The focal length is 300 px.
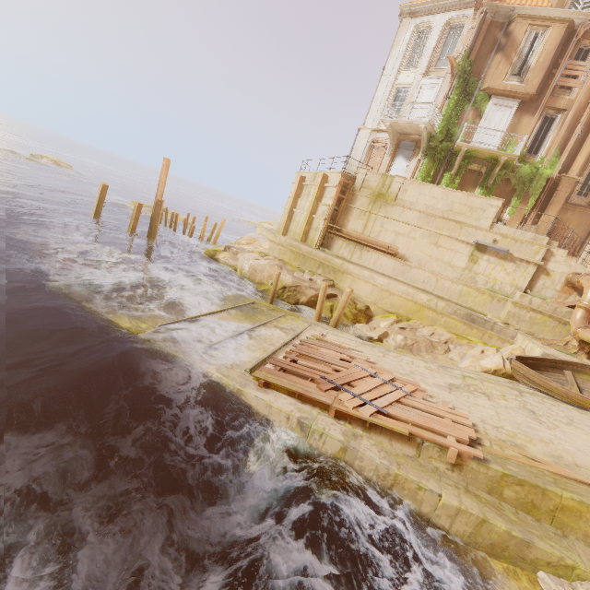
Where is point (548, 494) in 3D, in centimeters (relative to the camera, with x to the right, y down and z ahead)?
(483, 381, 563)

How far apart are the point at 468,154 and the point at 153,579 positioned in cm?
2382

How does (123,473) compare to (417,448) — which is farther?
(417,448)

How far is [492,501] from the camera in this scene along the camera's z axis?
5801 millimetres

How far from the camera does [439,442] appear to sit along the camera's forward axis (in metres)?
6.13

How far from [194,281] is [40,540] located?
1120 cm

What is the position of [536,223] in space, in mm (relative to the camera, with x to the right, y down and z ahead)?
(15612, -4609, 19031)

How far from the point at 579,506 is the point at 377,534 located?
148 inches

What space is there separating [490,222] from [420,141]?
9275 millimetres

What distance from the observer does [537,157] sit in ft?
61.9

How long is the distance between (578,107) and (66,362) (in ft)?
92.3

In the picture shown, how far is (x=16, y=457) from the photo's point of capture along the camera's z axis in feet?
16.4

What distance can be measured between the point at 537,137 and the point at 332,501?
24.3 m

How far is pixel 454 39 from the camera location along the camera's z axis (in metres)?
20.1

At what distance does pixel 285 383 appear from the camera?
7.44 m

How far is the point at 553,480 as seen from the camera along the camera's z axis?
5.87 meters

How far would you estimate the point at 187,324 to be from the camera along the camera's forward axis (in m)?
9.73

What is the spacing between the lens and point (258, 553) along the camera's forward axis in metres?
4.68

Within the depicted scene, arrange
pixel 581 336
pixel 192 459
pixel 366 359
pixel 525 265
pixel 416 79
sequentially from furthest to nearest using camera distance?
pixel 416 79
pixel 525 265
pixel 581 336
pixel 366 359
pixel 192 459

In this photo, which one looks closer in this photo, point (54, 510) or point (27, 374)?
point (54, 510)

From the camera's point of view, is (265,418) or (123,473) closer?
(123,473)

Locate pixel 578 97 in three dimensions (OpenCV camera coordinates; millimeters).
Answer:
(16756, -11689, 17438)

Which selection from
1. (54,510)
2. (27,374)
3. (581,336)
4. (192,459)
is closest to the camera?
(54,510)
